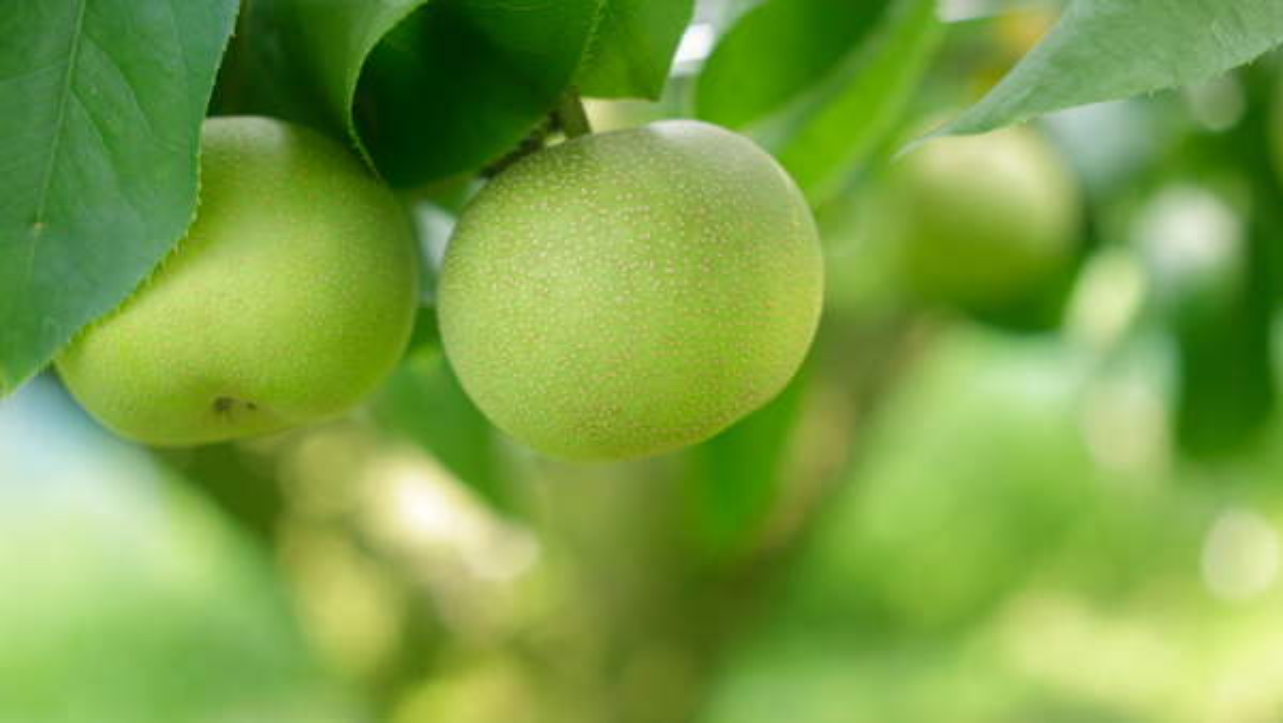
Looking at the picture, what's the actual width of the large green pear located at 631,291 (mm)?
83 mm
